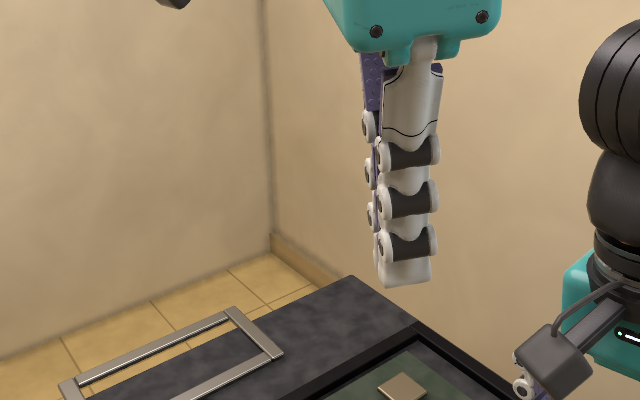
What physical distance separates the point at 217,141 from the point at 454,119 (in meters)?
1.06

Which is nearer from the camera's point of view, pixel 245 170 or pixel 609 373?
pixel 609 373

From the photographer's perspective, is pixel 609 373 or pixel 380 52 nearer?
pixel 380 52

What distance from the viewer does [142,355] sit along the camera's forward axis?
1.10 meters

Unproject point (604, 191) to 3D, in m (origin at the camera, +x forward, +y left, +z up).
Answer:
(0.303, -0.140, 0.004)

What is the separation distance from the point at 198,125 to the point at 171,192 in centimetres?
28.2

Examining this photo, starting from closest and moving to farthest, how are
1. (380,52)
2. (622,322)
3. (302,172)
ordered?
(380,52), (622,322), (302,172)

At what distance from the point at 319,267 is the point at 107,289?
0.83 m

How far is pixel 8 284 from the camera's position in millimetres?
2122

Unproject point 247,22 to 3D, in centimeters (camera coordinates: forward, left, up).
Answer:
(232.4, 27.4, 67.1)

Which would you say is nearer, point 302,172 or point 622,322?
point 622,322

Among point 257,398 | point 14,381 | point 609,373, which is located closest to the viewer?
point 257,398

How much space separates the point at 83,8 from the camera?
1948mm

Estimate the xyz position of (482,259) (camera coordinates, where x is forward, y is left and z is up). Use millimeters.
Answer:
(1798, -476, -174)

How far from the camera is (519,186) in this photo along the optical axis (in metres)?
1.61

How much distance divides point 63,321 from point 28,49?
1.01 metres

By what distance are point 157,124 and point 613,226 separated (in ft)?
6.92

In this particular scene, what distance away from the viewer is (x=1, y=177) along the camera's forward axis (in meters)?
1.98

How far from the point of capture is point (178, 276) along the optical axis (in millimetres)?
2555

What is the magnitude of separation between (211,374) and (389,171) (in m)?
0.91

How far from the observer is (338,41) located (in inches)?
79.93

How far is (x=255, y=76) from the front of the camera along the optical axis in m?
2.43

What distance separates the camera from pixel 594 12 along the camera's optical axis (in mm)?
1315
